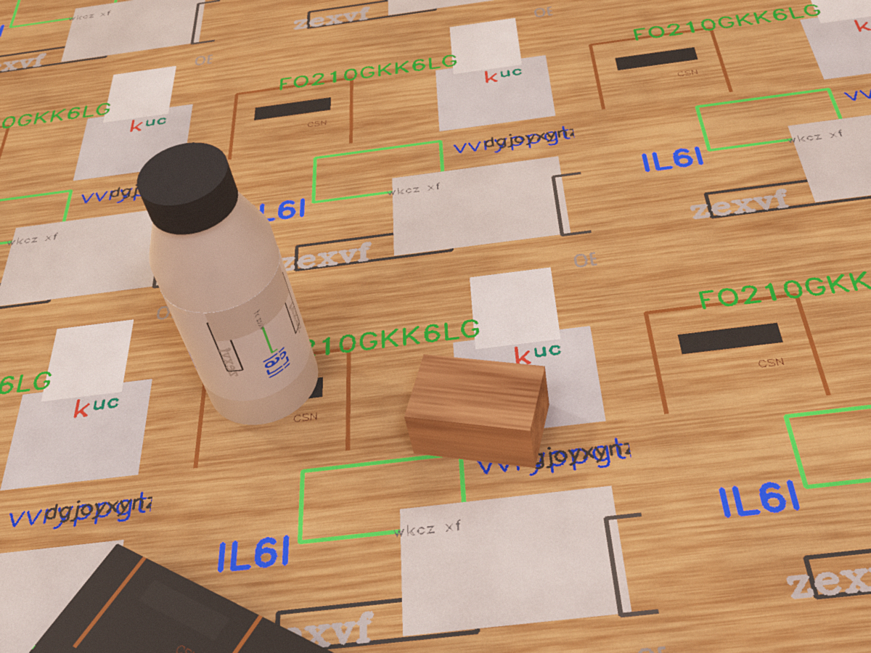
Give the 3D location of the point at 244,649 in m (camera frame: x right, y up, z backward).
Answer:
(-0.058, -0.099, -0.374)

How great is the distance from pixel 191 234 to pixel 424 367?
0.317 ft

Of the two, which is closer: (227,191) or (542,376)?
(227,191)

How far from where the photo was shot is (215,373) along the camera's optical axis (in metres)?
0.438

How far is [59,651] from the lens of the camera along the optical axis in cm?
38.3

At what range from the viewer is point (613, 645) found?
0.381m

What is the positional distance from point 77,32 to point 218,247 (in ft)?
1.018

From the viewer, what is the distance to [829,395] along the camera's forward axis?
0.431 meters

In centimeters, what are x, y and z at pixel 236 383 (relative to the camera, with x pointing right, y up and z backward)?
(-7.2, -2.1, -44.0)

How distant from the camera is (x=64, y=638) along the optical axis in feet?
1.265

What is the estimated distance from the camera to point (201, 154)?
0.398 meters

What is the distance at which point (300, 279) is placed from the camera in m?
0.506

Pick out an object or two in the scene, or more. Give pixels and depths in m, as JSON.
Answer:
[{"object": "block", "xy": [478, 410], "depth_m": 0.421}]

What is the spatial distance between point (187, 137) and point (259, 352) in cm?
18.7

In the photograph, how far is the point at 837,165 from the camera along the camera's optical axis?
50.6 cm

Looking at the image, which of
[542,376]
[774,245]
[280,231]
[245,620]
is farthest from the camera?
[280,231]

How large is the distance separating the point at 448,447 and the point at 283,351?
0.069 meters

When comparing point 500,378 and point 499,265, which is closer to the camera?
point 500,378
